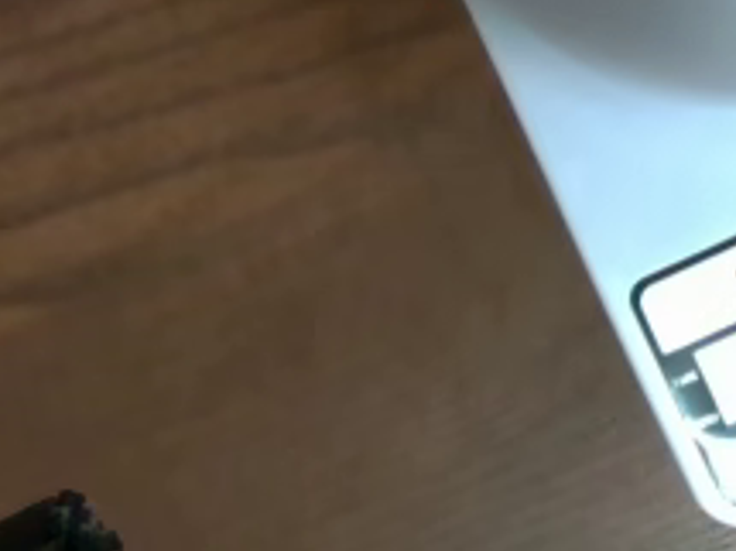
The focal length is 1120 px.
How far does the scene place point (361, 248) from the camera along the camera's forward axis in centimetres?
27.1

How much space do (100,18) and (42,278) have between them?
63mm

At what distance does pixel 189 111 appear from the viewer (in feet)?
0.917

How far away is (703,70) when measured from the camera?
0.199 meters

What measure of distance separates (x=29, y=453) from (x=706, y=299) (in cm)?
16.6

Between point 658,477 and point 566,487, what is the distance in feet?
0.071

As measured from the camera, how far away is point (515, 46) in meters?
0.234

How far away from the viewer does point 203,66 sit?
0.913ft

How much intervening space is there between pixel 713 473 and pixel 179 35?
0.527 ft

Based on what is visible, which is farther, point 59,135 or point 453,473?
point 59,135

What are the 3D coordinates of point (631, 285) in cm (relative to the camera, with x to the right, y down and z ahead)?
(5.6, 0.2, 23.3)

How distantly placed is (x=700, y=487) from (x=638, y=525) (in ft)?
0.083

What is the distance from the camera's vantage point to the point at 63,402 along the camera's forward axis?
11.50 inches

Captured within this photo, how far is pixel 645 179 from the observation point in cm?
23.0

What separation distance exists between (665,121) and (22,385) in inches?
6.54

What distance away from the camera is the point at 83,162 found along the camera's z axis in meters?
0.287

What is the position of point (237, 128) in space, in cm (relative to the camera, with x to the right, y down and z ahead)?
(-2.9, -3.5, 27.7)

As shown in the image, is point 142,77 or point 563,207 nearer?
point 563,207

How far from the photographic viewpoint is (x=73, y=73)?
0.940ft

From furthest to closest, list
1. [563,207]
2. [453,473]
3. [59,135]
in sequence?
[59,135], [453,473], [563,207]

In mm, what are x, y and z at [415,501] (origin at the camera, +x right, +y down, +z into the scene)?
(13, 53, 271)

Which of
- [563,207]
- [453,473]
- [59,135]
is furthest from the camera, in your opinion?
[59,135]
